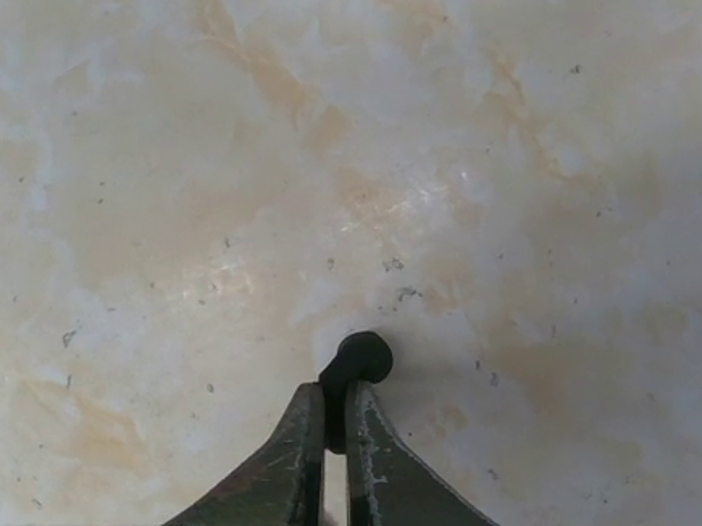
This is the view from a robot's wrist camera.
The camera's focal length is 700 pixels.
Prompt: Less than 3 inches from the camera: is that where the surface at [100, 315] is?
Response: nope

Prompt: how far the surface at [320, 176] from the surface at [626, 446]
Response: 3.7 inches

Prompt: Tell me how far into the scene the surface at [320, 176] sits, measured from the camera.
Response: 6.5 inches

